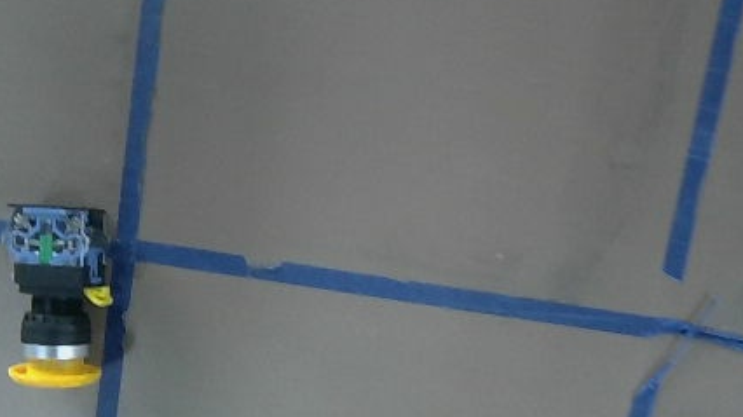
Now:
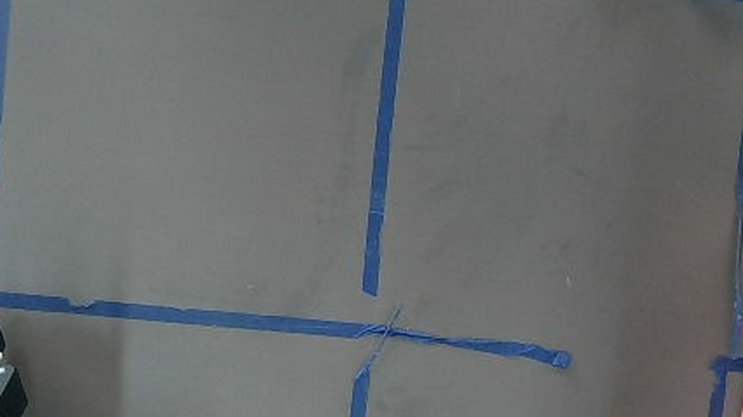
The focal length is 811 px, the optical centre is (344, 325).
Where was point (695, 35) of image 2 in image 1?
out of view
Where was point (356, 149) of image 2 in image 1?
[679, 61]
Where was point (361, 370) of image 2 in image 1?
[647, 383]
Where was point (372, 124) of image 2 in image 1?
[708, 25]
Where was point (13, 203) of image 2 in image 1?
[175, 115]
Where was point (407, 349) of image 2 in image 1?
[715, 358]
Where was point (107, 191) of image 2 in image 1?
[309, 104]
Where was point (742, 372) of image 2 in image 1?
out of view
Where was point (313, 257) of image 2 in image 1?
[596, 218]
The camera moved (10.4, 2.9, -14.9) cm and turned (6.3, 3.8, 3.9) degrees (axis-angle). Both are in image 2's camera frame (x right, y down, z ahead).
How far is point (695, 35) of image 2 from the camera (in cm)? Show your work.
Same point in image 1: out of view, so can't triangulate
Estimated depth ≈ 51.4 cm
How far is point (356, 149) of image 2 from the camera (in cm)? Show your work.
Same point in image 1: (679, 61)
Lens distortion: small
With the camera's turn undone = (679, 61) rotated by (-6.3, -3.8, -3.9) degrees = (594, 143)
Parallax in x = 594 - 356 = 238 px
Pixels from centre = 594 - 344 = 250 px
Depth = (focal length · move right - pixels from centre · move ahead) / parallax = (811 · 10.4 - 250 · (-14.9)) / 238 = (8434.4 - (-3725)) / 238 = 12159.4 / 238 = 51.1 cm
